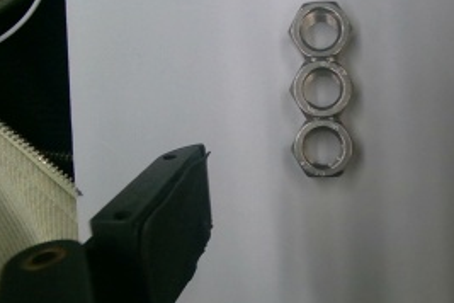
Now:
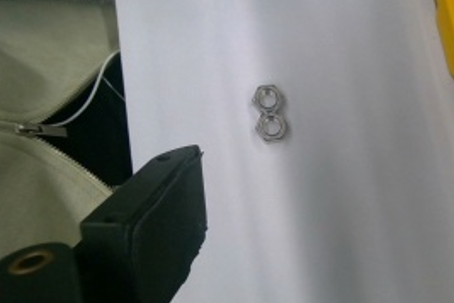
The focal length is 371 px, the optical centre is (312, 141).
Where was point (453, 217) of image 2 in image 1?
out of view
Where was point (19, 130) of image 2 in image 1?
out of view
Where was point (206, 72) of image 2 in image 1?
out of view
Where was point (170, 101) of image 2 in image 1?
[141, 22]
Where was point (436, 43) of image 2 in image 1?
out of view
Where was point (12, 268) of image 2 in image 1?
on the gripper
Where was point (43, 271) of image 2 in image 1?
on the gripper
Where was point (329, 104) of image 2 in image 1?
[444, 53]
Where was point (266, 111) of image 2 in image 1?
[313, 57]
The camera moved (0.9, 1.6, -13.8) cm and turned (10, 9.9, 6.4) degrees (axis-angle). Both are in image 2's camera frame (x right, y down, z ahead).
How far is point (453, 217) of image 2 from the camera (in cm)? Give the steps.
Match in image 1: out of view, so can't triangulate
Depth by eye ~ 28.0 cm
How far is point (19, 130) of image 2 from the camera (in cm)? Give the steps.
Match in image 1: out of view, so can't triangulate
Depth by eye ~ 24.9 cm
